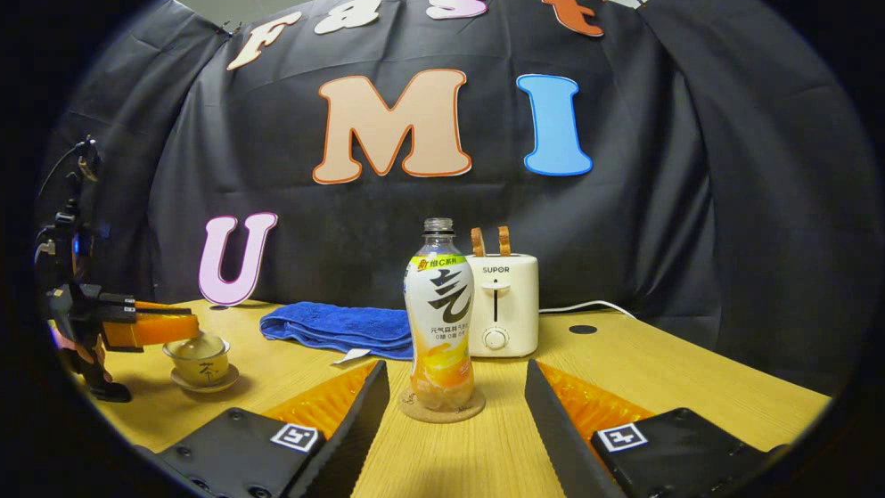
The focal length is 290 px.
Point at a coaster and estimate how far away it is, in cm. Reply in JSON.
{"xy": [408, 401], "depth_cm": 25.4}
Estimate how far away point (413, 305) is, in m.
0.230
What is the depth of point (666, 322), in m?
0.568
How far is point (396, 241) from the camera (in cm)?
63.5
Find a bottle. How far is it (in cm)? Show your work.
Position in the image: (439, 276)
Opposite edges: (408, 314), (471, 314)
Size in the image = 471 - 408 = 63 px
True size ~ 5.2 cm
Depth = focal length * true size / size in the image = 290 * 5.2 / 63 = 23.9 cm
